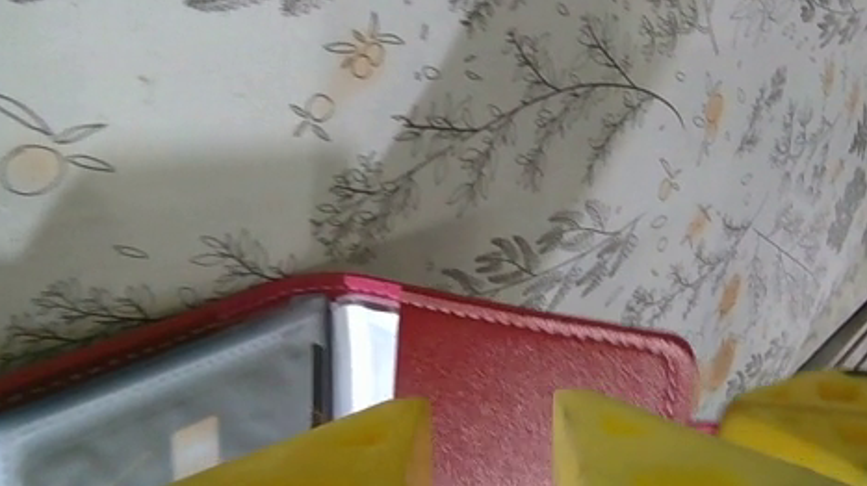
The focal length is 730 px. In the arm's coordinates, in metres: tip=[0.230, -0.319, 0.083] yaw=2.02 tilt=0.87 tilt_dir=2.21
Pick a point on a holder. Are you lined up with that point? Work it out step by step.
Holder: pixel (513, 405)
Where the gripper would land if it went straight down: (218, 281)
Gap right in the picture ≈ 0.030 m
Gap up in the picture ≈ -0.023 m
Picture right, in the arm's axes = (cos(yaw), sin(yaw)) = (cos(2.02), sin(2.02)) = (-0.434, 0.901)
Picture up, in the arm's axes = (-sin(yaw), cos(yaw)) = (-0.901, -0.434)
Move = gap right · picture right + gap up · picture up = 0.030 · (-0.434, 0.901) + (-0.023) · (-0.901, -0.434) = (0.008, 0.037) m
New position = tip + move = (0.230, -0.319) + (0.008, 0.037) = (0.238, -0.282) m
Distance to move = √(0.008² + 0.037²) = 0.038 m
Lined up (within 0.02 m)? 0.038 ≥ 0.02, so no
